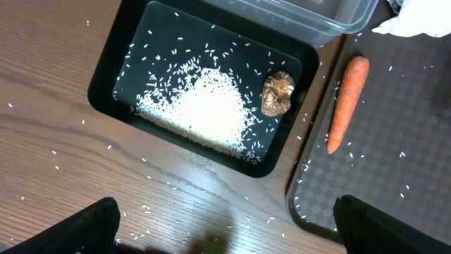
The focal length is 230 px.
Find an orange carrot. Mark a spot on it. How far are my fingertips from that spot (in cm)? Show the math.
Where the fingertips would meet: at (224, 208), depth ≈ 9.5 cm
Orange carrot: at (357, 69), depth ≈ 30.1 cm
Ahead = object depth − fingertip depth = 30.1 − 9.5 = 20.6 cm
Right of the fingertips ≈ 17.4 cm
Down from the fingertips ≈ -11.0 cm
Distance = √(ahead² + right² + down²) = √(20.6² + 17.4² + (-11.0)²) = 29.1 cm
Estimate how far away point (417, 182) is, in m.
0.33
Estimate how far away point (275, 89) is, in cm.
31.3
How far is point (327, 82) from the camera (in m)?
0.33
